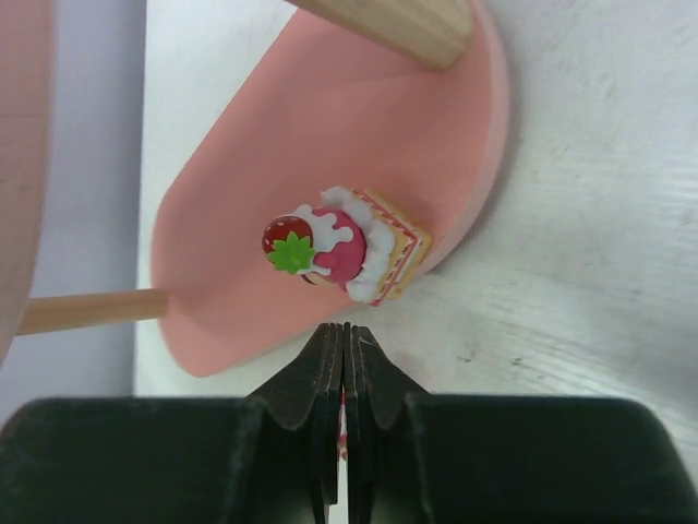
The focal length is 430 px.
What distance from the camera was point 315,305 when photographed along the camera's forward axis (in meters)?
0.26

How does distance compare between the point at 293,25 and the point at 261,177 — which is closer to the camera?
the point at 293,25

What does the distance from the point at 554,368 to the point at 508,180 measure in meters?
0.09

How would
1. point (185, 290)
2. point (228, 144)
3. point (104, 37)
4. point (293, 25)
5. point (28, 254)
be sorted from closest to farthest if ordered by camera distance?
point (28, 254)
point (293, 25)
point (228, 144)
point (185, 290)
point (104, 37)

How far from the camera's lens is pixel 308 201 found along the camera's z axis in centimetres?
25.9

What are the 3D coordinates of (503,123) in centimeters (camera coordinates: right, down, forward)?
(6.7, -5.8, 18.2)

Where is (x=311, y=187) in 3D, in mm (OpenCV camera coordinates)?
(-21, -44, 256)

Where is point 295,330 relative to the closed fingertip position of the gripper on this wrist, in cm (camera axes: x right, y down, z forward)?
(-3.0, 2.6, 12.5)

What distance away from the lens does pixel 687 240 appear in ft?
0.50

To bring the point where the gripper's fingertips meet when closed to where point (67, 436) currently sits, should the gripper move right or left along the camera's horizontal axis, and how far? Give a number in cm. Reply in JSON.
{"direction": "left", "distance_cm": 1.8}

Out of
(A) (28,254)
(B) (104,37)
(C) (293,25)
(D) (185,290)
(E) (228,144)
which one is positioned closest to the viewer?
(A) (28,254)

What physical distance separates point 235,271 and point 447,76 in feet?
0.68

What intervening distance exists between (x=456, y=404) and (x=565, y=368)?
17.6 cm

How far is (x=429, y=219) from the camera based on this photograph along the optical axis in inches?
7.77

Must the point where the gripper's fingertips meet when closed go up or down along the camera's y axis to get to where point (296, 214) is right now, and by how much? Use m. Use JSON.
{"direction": "up", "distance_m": 0.037}

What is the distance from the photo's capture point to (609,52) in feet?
0.55

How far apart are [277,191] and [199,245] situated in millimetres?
121

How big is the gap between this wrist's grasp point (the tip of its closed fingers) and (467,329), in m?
0.09

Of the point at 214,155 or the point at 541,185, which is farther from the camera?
the point at 214,155

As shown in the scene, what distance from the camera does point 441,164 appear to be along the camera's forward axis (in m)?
0.19

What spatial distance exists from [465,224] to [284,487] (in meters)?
0.16

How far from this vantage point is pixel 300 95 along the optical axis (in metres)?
0.26

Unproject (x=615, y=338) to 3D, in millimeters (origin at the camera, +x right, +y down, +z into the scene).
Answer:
(107, 31, 169)

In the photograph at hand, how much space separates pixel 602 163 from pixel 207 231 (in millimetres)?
285

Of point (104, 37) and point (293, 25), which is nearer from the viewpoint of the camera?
point (293, 25)

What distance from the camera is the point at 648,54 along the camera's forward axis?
6.25 inches

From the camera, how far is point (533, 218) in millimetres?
191
